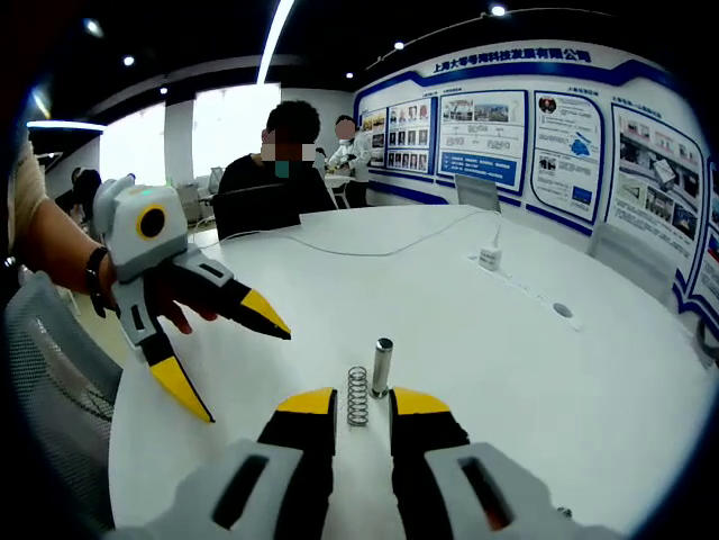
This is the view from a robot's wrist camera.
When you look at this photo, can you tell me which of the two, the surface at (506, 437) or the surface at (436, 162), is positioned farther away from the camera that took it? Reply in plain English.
Measured from the camera, the farther of the surface at (506, 437) and the surface at (436, 162) is the surface at (436, 162).

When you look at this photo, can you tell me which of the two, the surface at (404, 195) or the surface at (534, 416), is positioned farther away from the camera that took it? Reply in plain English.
Measured from the camera, the farther of the surface at (404, 195) and the surface at (534, 416) is the surface at (404, 195).

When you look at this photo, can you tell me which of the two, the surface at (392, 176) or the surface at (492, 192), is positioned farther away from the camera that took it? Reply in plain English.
Measured from the camera, the farther of the surface at (392, 176) and the surface at (492, 192) is the surface at (392, 176).

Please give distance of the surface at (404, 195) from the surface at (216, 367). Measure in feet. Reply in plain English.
The Euclidean distance from the surface at (404, 195) to the surface at (216, 367) measures 11.6 ft.

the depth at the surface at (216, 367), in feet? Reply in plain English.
The image puts the surface at (216, 367) at a depth of 0.6 ft.

